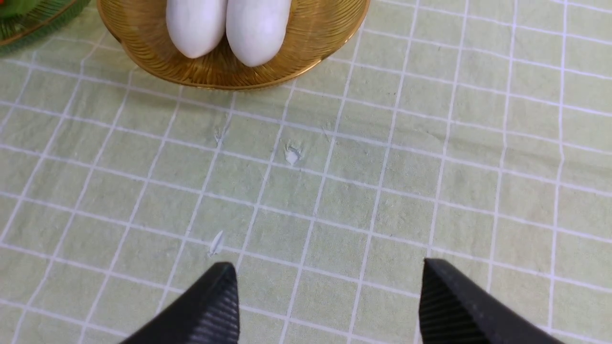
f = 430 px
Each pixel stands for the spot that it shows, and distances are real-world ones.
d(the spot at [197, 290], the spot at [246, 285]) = 249 mm
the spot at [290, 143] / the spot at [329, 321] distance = 153 mm
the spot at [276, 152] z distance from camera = 380 mm
